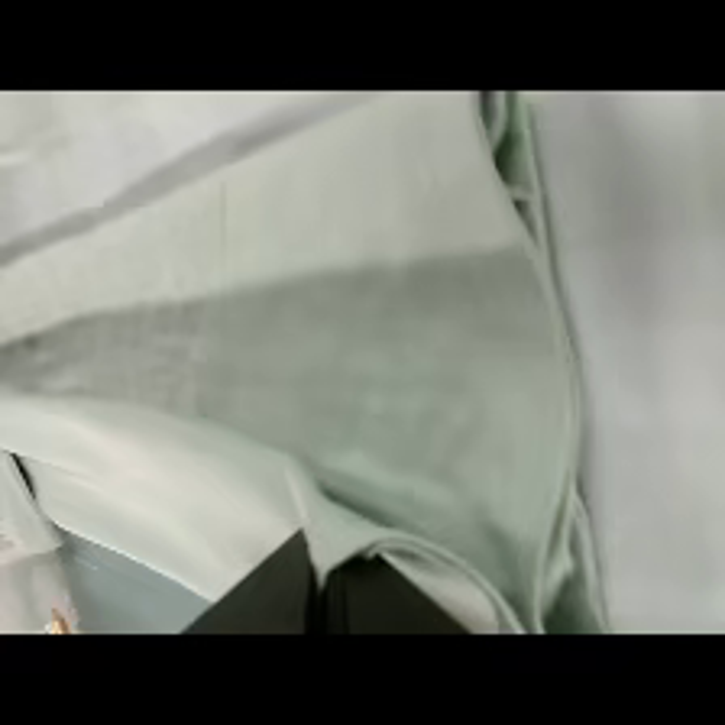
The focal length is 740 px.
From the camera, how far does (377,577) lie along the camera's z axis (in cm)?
15.7

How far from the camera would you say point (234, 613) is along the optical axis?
0.451 feet

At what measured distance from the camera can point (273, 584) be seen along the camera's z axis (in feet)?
0.500

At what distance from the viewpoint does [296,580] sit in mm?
156

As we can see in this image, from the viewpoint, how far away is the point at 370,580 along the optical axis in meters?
0.156

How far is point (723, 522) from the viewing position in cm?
18.9

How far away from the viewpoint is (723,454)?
0.601 ft

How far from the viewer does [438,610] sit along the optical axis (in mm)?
142
